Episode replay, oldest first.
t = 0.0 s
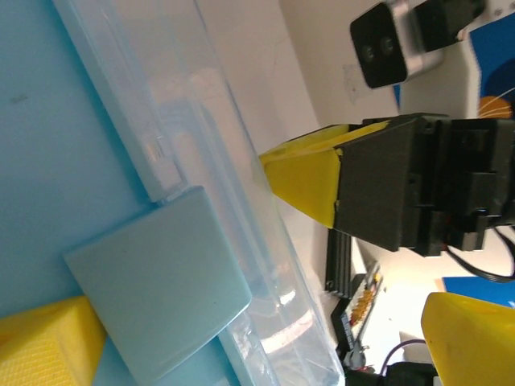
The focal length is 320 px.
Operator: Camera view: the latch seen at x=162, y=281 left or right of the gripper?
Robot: left
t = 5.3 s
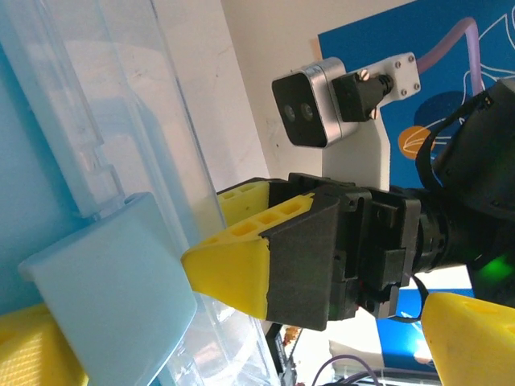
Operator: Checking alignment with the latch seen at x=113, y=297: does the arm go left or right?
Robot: left
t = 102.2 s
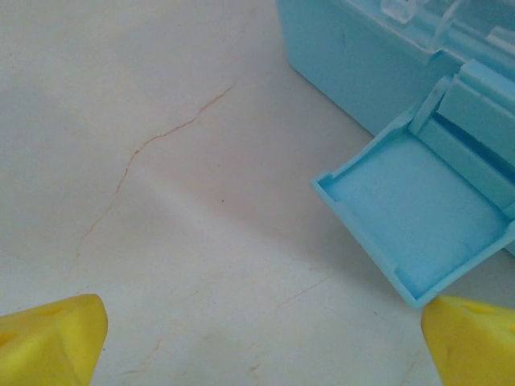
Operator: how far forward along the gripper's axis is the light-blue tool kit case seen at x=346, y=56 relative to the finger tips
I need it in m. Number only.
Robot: 0.071
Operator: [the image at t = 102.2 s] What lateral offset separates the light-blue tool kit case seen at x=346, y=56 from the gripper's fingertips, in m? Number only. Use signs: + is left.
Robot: -0.034
